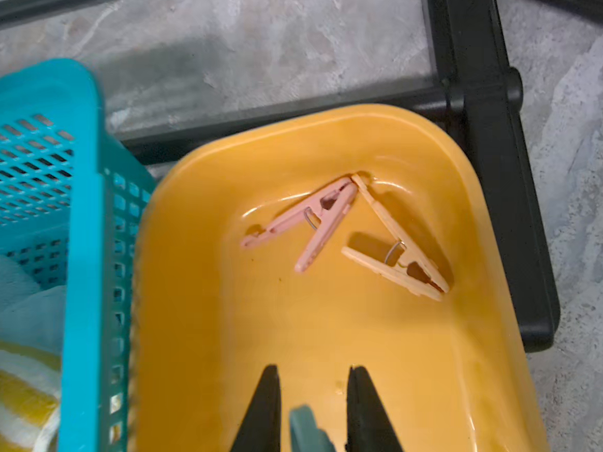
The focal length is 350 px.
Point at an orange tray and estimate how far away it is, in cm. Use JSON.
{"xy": [342, 339], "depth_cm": 20.3}
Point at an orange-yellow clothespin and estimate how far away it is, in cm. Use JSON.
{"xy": [414, 252], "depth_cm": 19.4}
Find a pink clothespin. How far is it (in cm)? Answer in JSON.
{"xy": [311, 220], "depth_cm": 22.1}
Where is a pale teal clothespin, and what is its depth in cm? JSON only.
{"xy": [307, 446], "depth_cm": 8.3}
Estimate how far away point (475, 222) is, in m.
0.146
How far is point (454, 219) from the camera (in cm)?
17.0
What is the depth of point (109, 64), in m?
0.312
